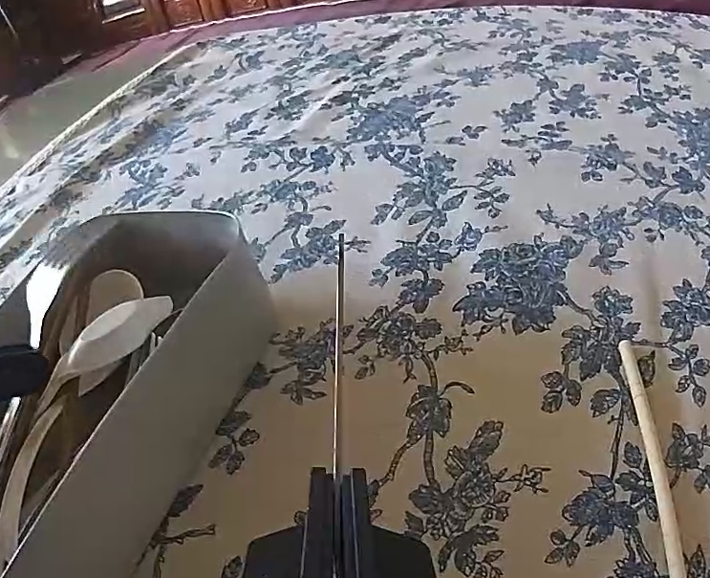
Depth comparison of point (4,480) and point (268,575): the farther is point (4,480).
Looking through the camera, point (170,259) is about 11.7 inches away.
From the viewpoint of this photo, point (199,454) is 8.9 inches away.
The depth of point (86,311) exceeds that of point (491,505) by 3.7 inches.
